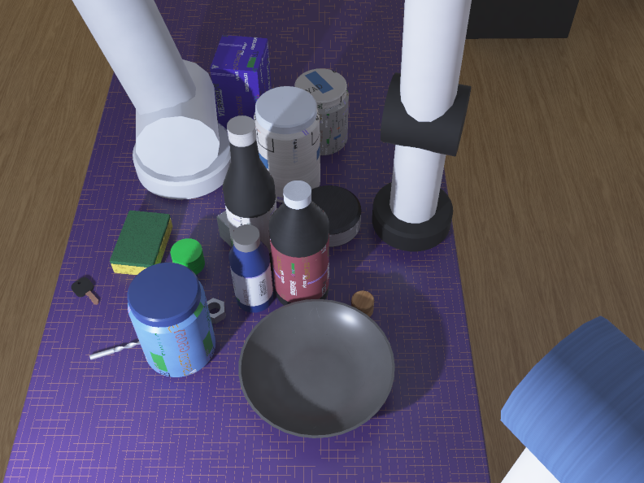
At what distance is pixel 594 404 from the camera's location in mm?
347

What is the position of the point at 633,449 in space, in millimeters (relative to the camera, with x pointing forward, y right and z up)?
(335, 142, -95)

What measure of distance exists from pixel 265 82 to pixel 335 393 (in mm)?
479

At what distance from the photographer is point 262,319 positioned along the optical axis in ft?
2.810

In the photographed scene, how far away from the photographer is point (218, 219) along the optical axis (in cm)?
94.5

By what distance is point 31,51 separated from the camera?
8.543 feet

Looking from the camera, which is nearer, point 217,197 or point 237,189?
point 237,189

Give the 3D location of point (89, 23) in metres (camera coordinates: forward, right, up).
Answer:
(0.829, -0.261, 0.246)

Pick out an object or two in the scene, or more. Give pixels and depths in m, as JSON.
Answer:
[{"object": "nut", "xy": [219, 306], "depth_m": 0.901}, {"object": "cylinder", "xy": [189, 254], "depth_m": 0.924}, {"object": "box", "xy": [240, 76], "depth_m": 1.015}, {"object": "bottle", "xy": [248, 182], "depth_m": 0.815}]

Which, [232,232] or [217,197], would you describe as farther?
[217,197]

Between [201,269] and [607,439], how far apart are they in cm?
66.8

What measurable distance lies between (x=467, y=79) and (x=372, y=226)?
1.653 m

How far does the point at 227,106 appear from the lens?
106.2 centimetres

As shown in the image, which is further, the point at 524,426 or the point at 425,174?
the point at 425,174

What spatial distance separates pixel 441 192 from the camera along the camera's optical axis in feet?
3.210

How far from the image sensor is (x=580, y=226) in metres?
2.091

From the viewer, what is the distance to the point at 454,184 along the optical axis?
219.3 centimetres

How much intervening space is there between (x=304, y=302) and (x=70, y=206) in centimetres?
147.3
